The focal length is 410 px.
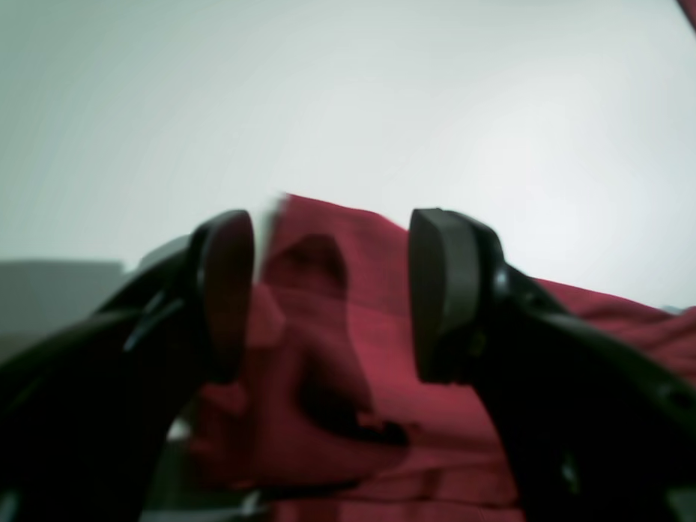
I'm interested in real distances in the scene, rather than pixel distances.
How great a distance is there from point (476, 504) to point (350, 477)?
2.15 inches

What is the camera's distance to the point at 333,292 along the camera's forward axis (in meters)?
0.163

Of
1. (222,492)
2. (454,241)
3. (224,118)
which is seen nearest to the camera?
(454,241)

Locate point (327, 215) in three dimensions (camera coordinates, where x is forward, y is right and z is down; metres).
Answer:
(0.167, -0.009, -0.019)

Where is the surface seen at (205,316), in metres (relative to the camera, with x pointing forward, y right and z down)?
(0.081, -0.028, 0.011)

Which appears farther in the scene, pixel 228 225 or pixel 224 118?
pixel 224 118

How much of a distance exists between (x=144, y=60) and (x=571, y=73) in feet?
0.874

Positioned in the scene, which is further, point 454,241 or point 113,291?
point 113,291

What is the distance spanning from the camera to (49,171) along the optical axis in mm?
146

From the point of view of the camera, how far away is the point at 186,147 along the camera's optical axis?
6.58 inches

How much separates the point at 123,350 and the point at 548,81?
296 millimetres

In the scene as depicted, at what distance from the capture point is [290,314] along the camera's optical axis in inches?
6.03

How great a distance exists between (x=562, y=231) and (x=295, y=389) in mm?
170

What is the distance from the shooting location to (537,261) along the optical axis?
210 millimetres

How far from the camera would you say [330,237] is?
165 mm

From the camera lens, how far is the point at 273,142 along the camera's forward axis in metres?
0.182

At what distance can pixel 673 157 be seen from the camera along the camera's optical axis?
0.289m

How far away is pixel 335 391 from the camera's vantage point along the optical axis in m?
0.150

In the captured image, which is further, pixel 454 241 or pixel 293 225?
pixel 293 225

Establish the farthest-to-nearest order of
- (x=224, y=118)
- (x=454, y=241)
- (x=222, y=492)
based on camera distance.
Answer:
(x=224, y=118) → (x=222, y=492) → (x=454, y=241)

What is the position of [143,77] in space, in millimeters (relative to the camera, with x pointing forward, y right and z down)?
(173, -87, -78)

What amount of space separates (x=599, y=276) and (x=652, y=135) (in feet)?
0.466

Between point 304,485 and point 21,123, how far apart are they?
0.167 metres
